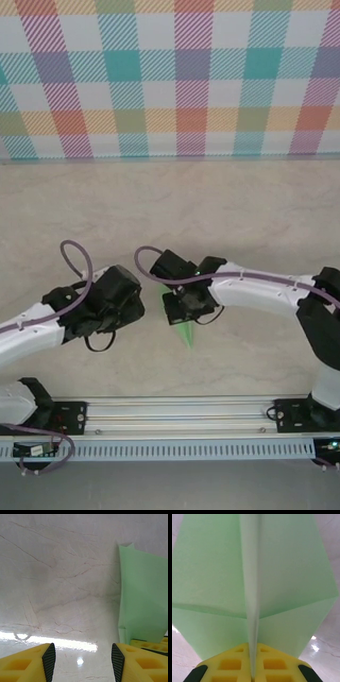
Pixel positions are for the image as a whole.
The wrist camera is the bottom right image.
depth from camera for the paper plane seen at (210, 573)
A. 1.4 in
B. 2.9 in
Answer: B
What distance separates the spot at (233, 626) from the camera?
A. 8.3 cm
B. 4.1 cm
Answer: A
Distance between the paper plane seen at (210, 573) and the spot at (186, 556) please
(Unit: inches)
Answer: 0.6 in
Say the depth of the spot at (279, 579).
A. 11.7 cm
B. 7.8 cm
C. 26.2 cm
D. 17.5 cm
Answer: B
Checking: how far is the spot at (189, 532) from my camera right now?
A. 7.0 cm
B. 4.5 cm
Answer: A
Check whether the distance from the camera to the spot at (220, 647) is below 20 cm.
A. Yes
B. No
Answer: A
